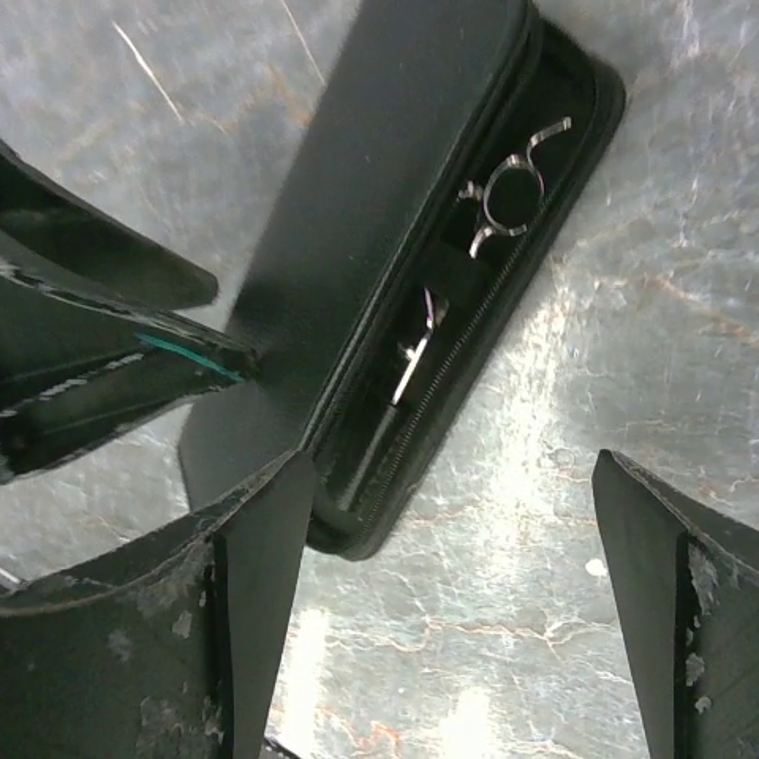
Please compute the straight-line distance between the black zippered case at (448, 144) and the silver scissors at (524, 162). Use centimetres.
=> It comes to 3.4 cm.
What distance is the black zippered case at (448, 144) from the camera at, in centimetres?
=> I'd say 18.9 cm.
